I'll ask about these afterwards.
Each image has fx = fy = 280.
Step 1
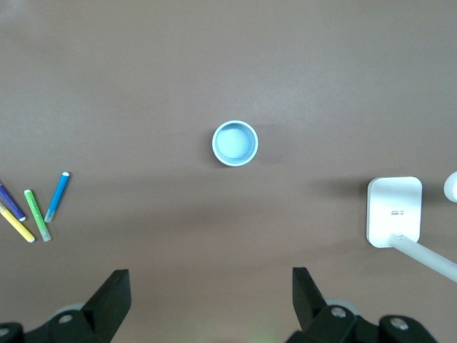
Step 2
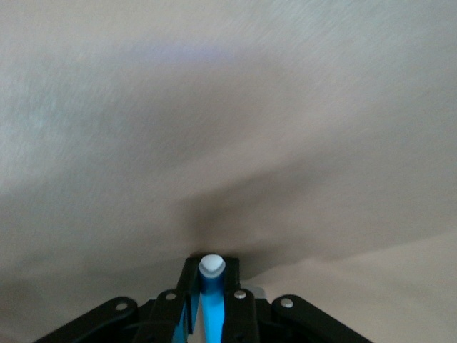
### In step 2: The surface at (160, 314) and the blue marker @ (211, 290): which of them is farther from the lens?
Farther: the blue marker @ (211, 290)

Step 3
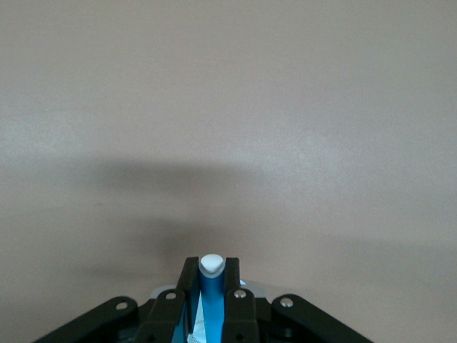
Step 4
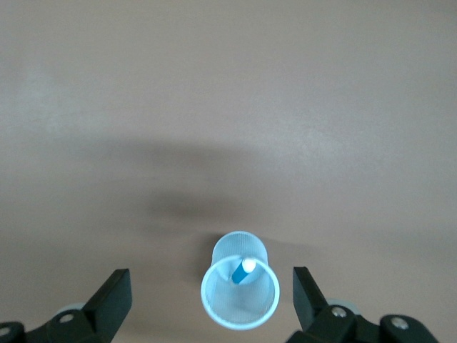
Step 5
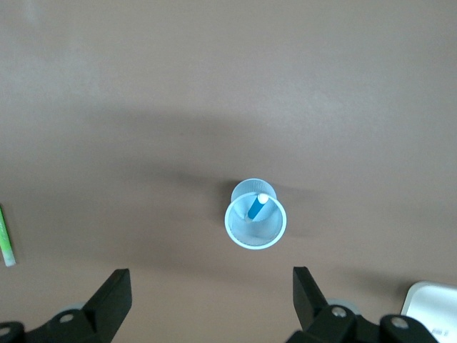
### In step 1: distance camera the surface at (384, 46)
Depth: 600 millimeters.

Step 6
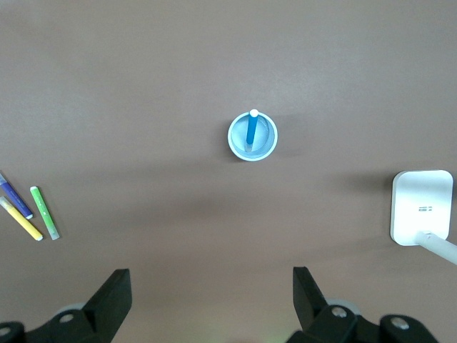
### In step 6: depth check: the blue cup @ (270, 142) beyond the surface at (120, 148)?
nope

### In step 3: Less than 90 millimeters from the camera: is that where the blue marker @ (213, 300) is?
nope

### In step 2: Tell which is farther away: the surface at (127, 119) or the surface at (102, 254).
the surface at (102, 254)

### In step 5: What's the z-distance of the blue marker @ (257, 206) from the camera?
Depth: 411 millimeters.

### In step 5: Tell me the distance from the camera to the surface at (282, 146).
It's about 475 millimeters away.

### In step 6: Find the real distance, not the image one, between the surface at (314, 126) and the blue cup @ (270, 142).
My estimate is 129 millimeters.

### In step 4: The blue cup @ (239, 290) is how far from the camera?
387 millimeters from the camera.

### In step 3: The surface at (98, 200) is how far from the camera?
It's roughly 295 millimeters from the lens.

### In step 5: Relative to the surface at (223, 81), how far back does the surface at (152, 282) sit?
Something like 90 millimeters.

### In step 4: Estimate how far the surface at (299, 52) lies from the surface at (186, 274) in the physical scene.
I get 360 millimeters.

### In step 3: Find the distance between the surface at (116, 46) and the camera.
Somewhere near 292 millimeters.

